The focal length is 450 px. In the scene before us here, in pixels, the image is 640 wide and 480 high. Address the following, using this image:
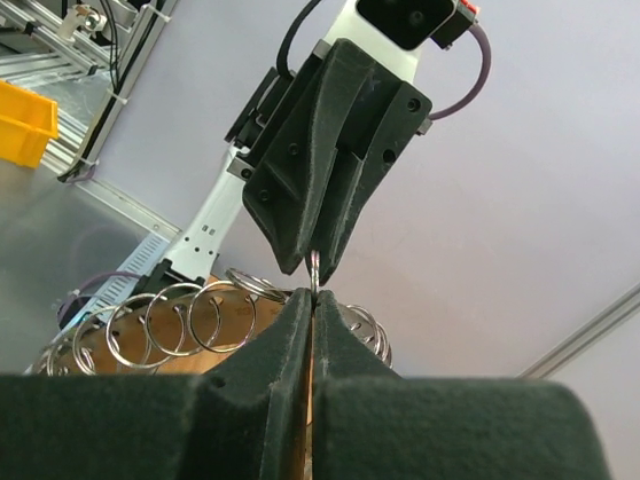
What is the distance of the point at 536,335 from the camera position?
951mm

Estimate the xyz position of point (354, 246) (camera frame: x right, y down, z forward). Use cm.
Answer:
(6.9, 1.4, 88.3)

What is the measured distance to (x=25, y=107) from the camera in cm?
78.6

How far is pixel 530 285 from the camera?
89.8 centimetres

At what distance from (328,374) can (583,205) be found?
89.0 cm

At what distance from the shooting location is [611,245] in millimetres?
848

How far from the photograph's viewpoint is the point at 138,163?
32.64 inches

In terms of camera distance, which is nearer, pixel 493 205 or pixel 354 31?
pixel 354 31

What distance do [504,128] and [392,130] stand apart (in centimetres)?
61.7

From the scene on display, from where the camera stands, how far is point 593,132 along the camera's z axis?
0.755m

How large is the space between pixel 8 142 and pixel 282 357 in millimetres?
811

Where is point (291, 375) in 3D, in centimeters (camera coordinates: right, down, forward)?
(-0.5, 2.4, 8.0)

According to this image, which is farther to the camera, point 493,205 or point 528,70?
point 493,205

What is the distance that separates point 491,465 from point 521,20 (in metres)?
0.811

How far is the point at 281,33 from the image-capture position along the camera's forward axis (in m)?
0.716

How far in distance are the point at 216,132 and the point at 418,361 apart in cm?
65.1

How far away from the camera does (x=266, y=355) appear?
89mm

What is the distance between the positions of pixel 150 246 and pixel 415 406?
2.719 feet

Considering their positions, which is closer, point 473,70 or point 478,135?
point 473,70

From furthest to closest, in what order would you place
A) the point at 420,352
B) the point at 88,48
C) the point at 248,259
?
the point at 88,48, the point at 420,352, the point at 248,259

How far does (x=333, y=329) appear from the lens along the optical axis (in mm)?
106

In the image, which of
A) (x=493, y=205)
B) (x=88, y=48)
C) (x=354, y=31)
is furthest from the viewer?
(x=88, y=48)

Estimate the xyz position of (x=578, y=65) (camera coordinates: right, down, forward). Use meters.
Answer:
(0.423, -0.285, 0.711)
